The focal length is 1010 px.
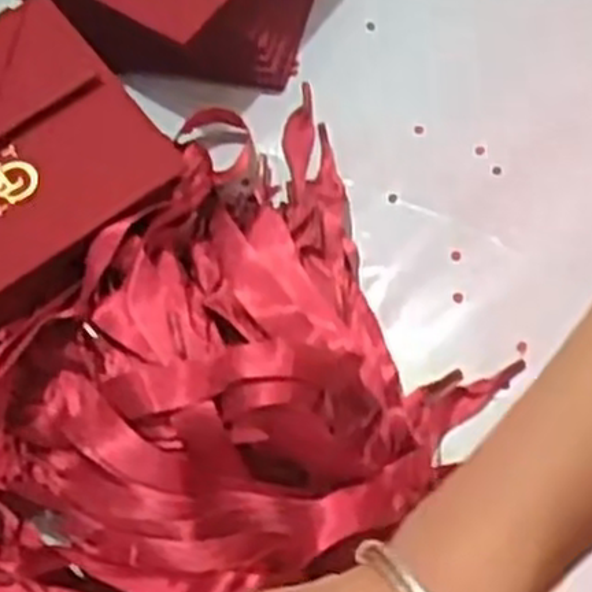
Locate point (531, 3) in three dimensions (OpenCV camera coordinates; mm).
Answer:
(140, -175, 590)

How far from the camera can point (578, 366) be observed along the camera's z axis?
279 millimetres

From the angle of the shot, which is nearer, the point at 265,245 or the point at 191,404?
the point at 191,404

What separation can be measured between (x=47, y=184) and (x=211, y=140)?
102 millimetres

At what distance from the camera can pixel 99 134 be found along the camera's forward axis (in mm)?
521

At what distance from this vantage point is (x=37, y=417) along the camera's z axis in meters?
0.47

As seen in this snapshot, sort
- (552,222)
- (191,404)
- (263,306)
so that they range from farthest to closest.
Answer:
(552,222) → (263,306) → (191,404)

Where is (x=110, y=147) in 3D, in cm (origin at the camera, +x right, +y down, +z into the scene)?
(-9.5, -7.6, 52.0)

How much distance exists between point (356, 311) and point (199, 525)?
0.13 meters

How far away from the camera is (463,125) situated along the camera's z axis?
55.6cm

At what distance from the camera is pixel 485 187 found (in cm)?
53.7

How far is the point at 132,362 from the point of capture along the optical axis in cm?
45.1

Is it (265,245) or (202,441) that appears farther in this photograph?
(265,245)

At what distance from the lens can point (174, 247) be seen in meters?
0.50

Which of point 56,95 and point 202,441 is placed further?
point 56,95

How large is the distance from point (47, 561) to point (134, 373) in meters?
0.09

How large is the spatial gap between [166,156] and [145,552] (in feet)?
0.65

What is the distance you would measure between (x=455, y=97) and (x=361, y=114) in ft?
0.18

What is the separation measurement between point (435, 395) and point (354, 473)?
0.08 m

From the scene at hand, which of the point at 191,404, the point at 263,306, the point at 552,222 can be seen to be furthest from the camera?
the point at 552,222

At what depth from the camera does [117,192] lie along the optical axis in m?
0.51

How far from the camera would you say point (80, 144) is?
51.9 centimetres

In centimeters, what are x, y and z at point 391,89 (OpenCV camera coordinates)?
(5.4, -11.7, 56.5)
